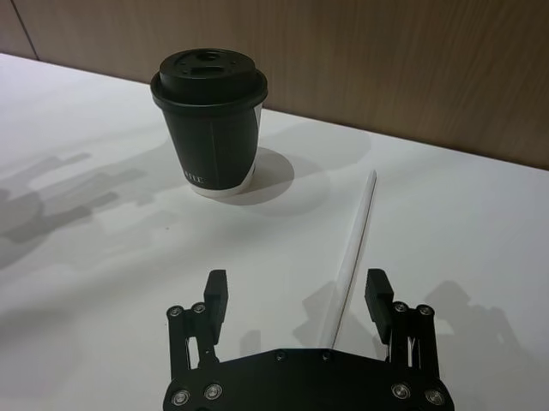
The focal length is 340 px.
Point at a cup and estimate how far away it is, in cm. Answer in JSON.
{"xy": [208, 90], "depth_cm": 22.9}
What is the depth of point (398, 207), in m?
0.299
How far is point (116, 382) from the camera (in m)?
0.186
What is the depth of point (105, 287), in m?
0.232
